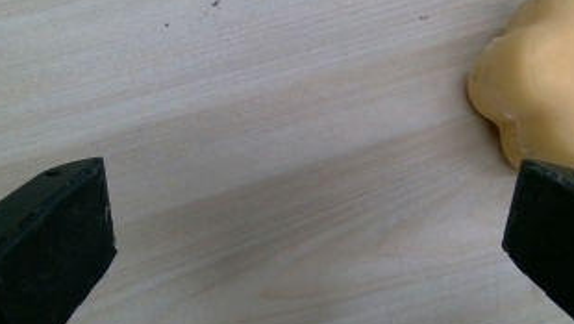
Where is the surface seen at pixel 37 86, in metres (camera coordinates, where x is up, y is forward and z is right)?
(0.026, 0.138, -0.087)

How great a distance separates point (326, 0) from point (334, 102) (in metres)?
0.04

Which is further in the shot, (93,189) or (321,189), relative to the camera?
(321,189)

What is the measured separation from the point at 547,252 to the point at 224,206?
0.313 ft

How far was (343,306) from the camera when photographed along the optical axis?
141 mm

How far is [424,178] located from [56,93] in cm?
13.5

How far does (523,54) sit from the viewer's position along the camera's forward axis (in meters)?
0.12

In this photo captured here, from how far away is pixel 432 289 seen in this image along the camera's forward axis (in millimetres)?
145

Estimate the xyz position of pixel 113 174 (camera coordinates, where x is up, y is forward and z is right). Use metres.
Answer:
(-0.005, 0.138, -0.060)

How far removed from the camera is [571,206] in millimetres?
76

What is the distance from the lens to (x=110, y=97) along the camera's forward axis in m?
0.14

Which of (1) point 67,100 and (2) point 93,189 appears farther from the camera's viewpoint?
(1) point 67,100

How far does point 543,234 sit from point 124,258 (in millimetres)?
122

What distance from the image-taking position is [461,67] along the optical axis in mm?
155

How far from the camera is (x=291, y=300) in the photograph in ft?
0.46

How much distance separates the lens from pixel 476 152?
0.15 metres

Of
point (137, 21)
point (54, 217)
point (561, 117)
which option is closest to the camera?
point (54, 217)

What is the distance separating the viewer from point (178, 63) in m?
0.14

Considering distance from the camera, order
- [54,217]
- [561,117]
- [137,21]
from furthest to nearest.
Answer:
[137,21], [561,117], [54,217]

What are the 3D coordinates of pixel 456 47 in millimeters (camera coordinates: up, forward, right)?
(44, 155, 65)

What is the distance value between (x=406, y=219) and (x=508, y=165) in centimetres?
4.5

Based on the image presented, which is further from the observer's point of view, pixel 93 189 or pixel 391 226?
pixel 391 226

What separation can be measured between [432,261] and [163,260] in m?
0.10
